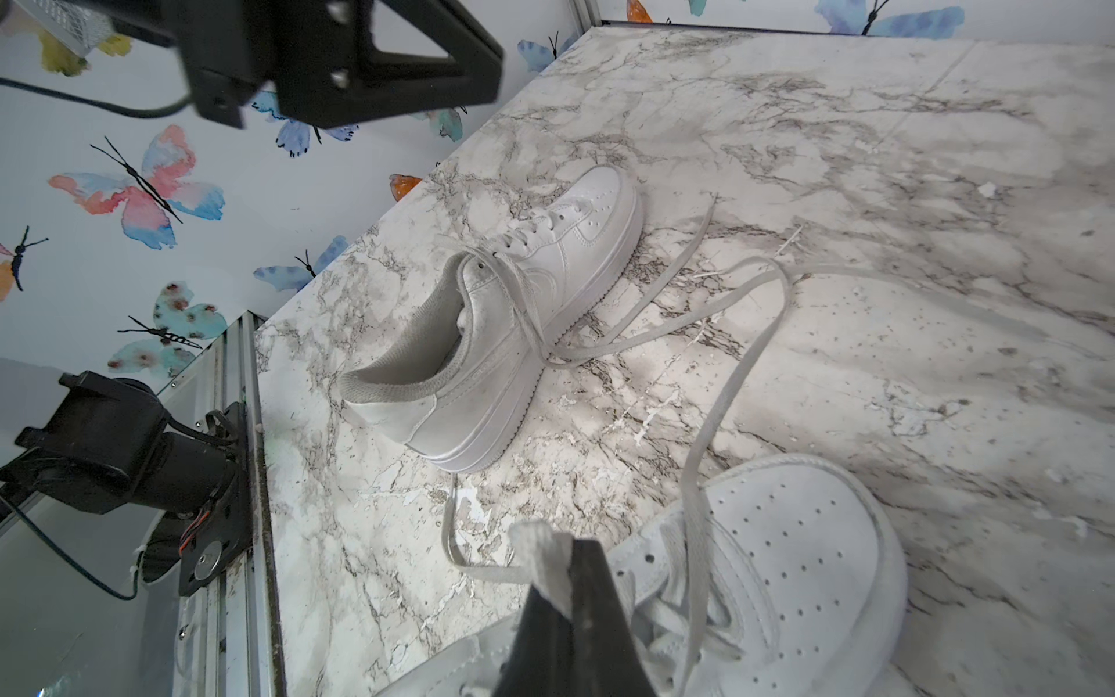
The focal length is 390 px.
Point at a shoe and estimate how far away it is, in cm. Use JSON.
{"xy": [443, 395], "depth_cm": 23.8}
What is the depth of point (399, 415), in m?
0.23
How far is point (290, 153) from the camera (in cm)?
56.0
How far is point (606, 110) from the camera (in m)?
0.49
